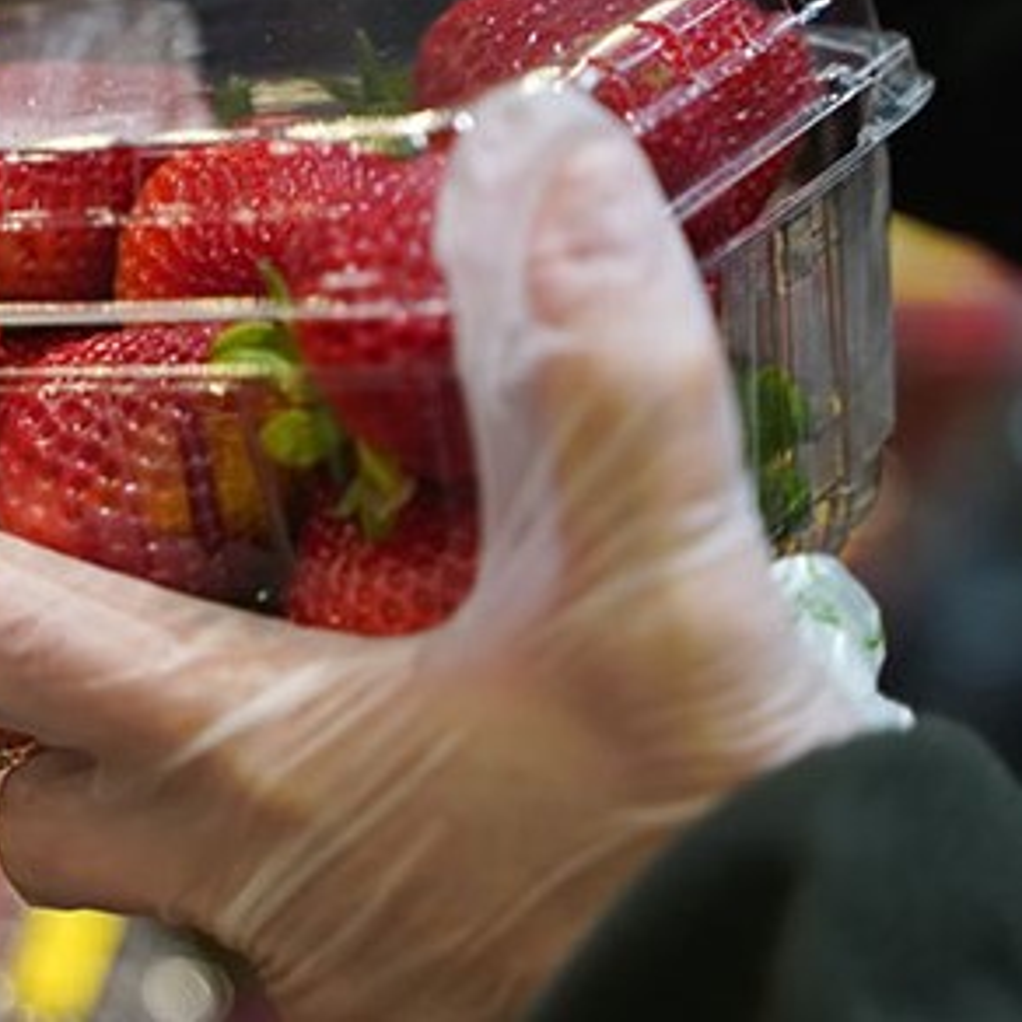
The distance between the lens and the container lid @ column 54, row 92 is 43.9 cm.
